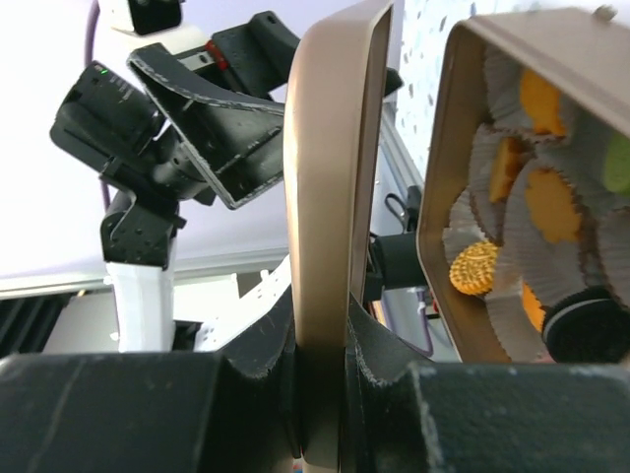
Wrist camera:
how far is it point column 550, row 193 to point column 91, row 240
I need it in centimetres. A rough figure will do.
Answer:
78 cm.
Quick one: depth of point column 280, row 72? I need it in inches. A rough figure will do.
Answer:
11 in.
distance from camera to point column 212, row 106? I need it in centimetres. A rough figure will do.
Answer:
21 cm.
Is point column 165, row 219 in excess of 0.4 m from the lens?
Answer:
No.
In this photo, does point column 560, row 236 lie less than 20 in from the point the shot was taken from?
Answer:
Yes.
